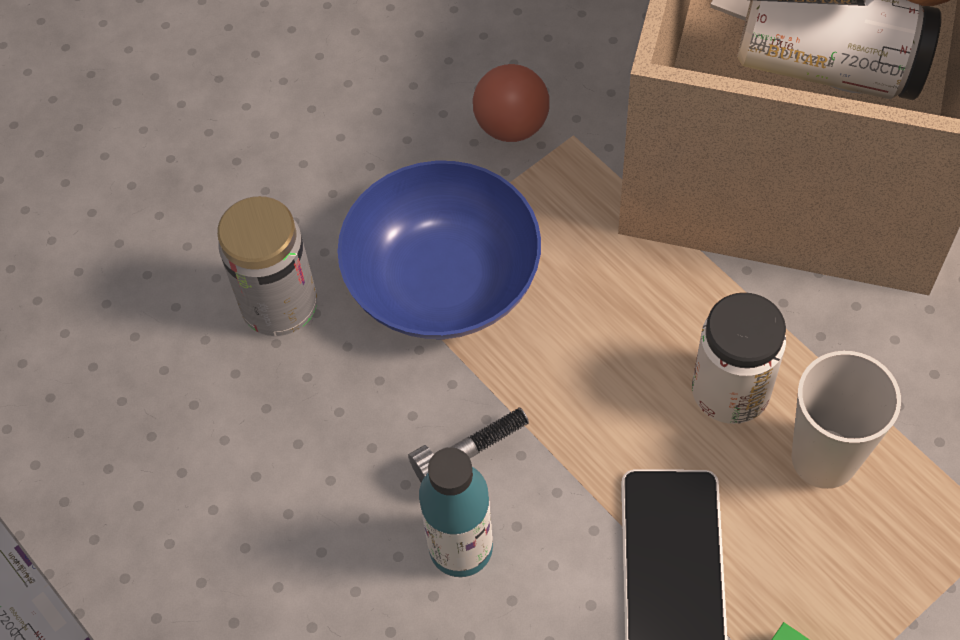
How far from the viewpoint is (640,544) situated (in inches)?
45.97

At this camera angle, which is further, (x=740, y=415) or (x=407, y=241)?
(x=407, y=241)

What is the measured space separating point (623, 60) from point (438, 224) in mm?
239

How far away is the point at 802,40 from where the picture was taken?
4.098 ft

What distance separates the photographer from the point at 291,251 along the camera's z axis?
1188mm

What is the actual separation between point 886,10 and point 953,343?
0.897ft

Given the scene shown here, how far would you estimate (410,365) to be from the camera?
1256 millimetres

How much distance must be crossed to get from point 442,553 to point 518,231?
294mm

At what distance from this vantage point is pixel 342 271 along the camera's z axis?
1.244m

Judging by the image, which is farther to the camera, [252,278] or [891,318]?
[891,318]

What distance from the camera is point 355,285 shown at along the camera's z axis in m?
1.258

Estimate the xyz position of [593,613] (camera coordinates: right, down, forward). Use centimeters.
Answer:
(8.4, 21.8, 115.2)

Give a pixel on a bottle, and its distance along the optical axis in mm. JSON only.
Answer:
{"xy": [456, 514], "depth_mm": 1068}

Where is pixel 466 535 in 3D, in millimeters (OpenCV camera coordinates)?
(-10, 152, 1095)

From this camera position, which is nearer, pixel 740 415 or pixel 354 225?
pixel 740 415

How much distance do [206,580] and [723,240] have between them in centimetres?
49.6

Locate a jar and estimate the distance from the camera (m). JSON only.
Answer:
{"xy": [738, 357], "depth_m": 1.125}

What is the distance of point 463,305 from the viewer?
4.186ft

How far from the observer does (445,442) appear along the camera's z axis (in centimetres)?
122.3
